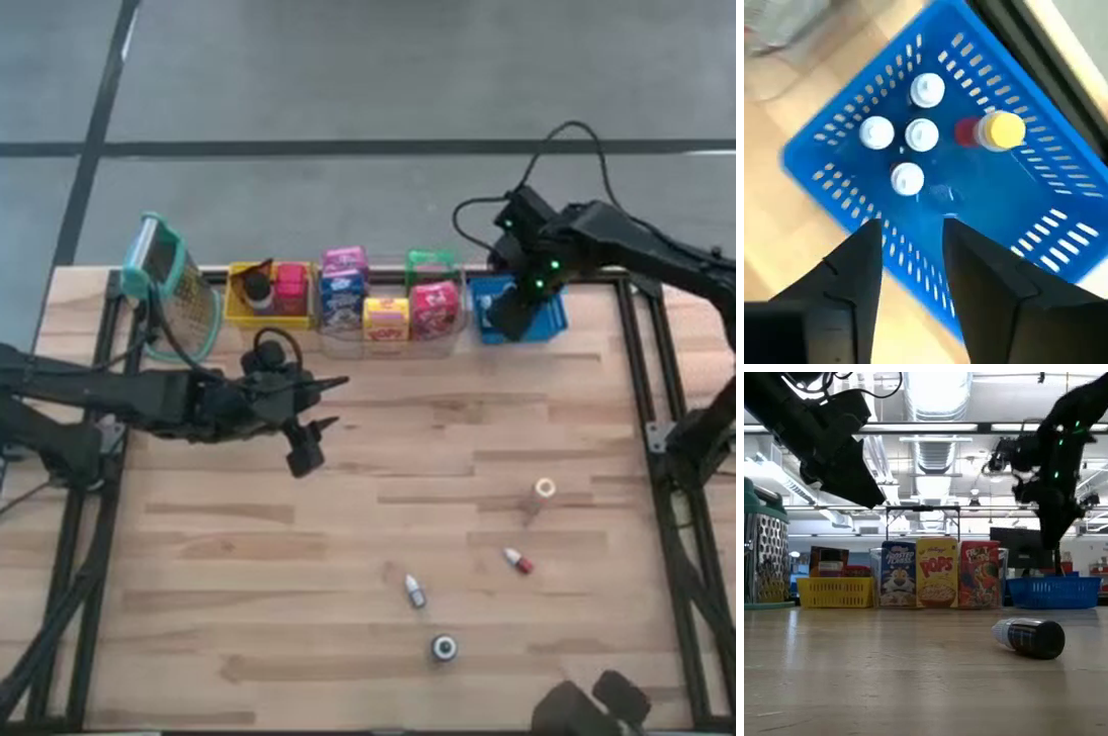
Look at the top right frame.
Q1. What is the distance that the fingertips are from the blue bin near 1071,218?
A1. The gap is 14.3 cm.

